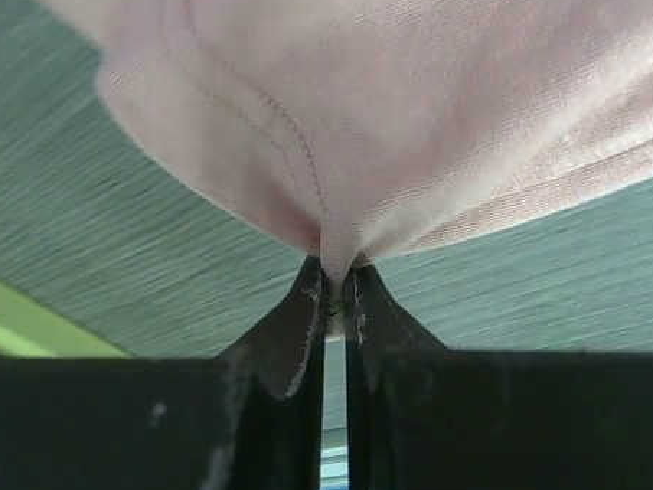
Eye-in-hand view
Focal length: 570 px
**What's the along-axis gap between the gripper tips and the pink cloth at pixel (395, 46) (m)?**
Looks like 0.024m.

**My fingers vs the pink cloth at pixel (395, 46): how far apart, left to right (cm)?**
Around 1.3cm to the right.

